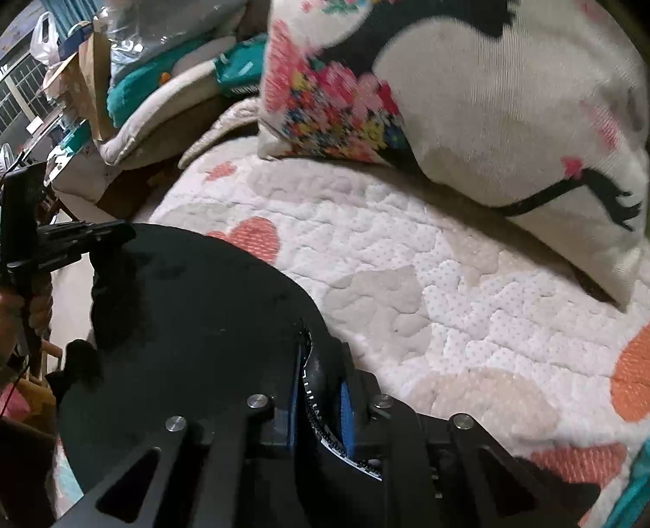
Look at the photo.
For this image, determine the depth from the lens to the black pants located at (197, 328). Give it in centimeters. roughly 17 centimeters
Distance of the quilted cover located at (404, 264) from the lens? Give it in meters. roughly 0.17 meters
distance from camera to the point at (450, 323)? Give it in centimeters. roughly 14 centimeters
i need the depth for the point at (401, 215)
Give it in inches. roughly 7 inches
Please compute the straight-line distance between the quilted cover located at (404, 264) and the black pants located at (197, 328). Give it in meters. roughly 0.15 meters
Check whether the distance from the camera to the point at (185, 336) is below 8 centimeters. no
